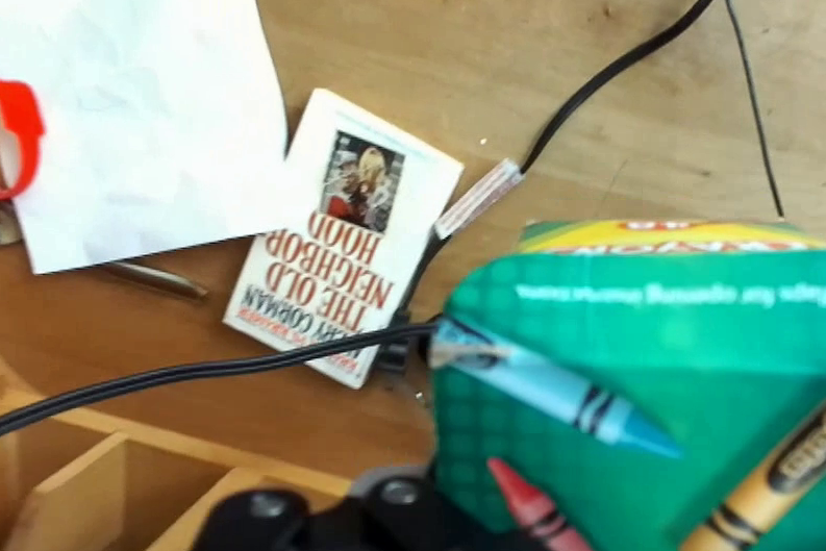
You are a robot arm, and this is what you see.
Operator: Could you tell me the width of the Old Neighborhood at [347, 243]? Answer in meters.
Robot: That'd be about 0.091 m.
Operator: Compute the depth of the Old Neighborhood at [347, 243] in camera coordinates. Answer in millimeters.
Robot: 514 mm, roughly.
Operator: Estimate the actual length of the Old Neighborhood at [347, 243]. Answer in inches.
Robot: close to 6.6 in
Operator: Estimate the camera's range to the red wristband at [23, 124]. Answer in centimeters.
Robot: 51.3 cm or so.
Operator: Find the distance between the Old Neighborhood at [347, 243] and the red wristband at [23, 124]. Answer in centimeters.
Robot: The distance is about 23.1 cm.
